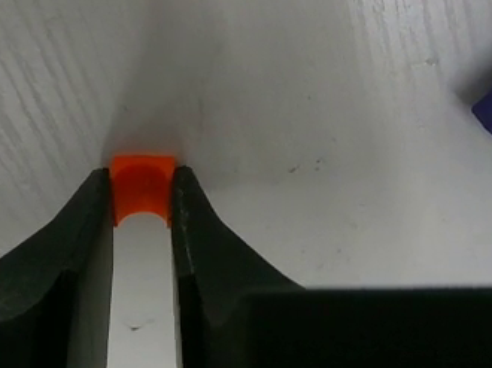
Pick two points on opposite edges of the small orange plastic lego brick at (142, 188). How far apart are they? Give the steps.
Real span: about 1.5 cm
Endpoints: (142, 155), (142, 213)
Apparent span = 213 - 155 = 58 px
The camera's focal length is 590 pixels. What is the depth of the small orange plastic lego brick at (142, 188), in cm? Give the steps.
Distance from the camera = focal length * real span / apparent span = 590 * 1.5 / 58 = 15.3 cm
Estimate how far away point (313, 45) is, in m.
0.13
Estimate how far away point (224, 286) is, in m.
0.08
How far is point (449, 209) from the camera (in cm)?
15.4
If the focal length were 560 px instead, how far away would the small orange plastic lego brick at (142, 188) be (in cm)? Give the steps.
Distance from the camera = focal length * real span / apparent span = 560 * 1.5 / 58 = 14.5 cm
